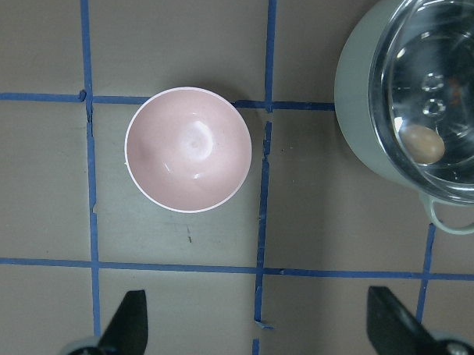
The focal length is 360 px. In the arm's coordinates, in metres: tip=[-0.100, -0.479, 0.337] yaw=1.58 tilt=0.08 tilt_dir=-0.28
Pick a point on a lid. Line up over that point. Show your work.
Lid: pixel (422, 66)
Spot straight below the gripper: (241, 176)
Error right in the image ≈ 0.214 m
Error up in the image ≈ 0.125 m
Image right, in the arm's axes = (cos(yaw), sin(yaw)) = (cos(1.58), sin(1.58)) = (-0.009, 1.000)
Image up, in the arm's axes = (-sin(yaw), cos(yaw)) = (-1.000, -0.009)
Move = error right × image right + error up × image up = 0.214 × (-0.009, 1.000) + 0.125 × (-1.000, -0.009) = (-0.127, 0.213) m
Target = tip + move = (-0.100, -0.479) + (-0.127, 0.213) = (-0.227, -0.266) m
Length of the move = √((-0.127)² + 0.213²) = 0.248 m
Already lined up (within 0.02 m)? 0.248 ≥ 0.02, so no
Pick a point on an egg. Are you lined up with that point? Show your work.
Egg: pixel (422, 142)
Spot straight below the gripper: (241, 176)
Error right in the image ≈ 0.210 m
Error up in the image ≈ 0.038 m
Image right, in the arm's axes = (cos(yaw), sin(yaw)) = (cos(1.58), sin(1.58)) = (-0.009, 1.000)
Image up, in the arm's axes = (-sin(yaw), cos(yaw)) = (-1.000, -0.009)
Move = error right × image right + error up × image up = 0.210 × (-0.009, 1.000) + 0.038 × (-1.000, -0.009) = (-0.040, 0.210) m
Target = tip + move = (-0.100, -0.479) + (-0.040, 0.210) = (-0.140, -0.269) m
Length of the move = √((-0.040)² + 0.210²) = 0.214 m
Lined up (within 0.02 m)? 0.214 ≥ 0.02, so no
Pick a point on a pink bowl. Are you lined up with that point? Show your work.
Pink bowl: pixel (188, 144)
Spot straight below the gripper: (241, 176)
Error right in the image ≈ -0.070 m
Error up in the image ≈ 0.031 m
Image right, in the arm's axes = (cos(yaw), sin(yaw)) = (cos(1.58), sin(1.58)) = (-0.009, 1.000)
Image up, in the arm's axes = (-sin(yaw), cos(yaw)) = (-1.000, -0.009)
Move = error right × image right + error up × image up = -0.070 × (-0.009, 1.000) + 0.031 × (-1.000, -0.009) = (-0.030, -0.070) m
Target = tip + move = (-0.100, -0.479) + (-0.030, -0.070) = (-0.130, -0.549) m
Length of the move = √((-0.030)² + (-0.070)²) = 0.076 m
Lined up (within 0.02 m)? 0.076 ≥ 0.02, so no
